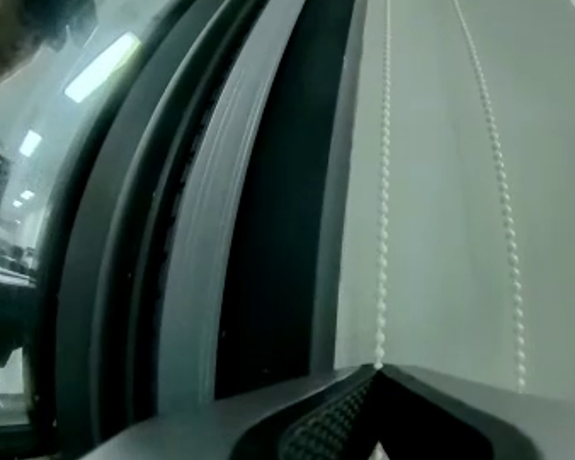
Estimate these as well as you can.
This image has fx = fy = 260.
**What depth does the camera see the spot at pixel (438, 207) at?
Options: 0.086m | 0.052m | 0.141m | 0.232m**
0.141m

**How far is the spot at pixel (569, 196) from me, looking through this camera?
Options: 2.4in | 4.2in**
4.2in

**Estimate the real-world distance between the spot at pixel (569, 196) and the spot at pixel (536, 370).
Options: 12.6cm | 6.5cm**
12.6cm

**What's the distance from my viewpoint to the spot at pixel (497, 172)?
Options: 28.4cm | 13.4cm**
13.4cm

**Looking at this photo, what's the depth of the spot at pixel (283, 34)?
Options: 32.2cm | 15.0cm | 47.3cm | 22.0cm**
15.0cm

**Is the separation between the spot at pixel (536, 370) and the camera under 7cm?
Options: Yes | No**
No

